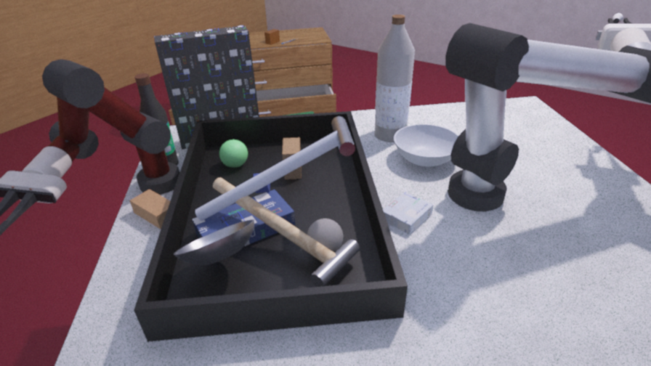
camera depth of the bowl located at column 219, row 246: 66.0 cm
depth order the hammer located at column 298, row 237 vs the surface at column 419, row 355 - farther: The hammer located at column 298, row 237
measured depth of the surface at column 511, row 124: 120.6 cm
depth at the bottle located at column 394, row 81: 104.4 cm
camera depth of the surface at column 274, row 307: 64.2 cm
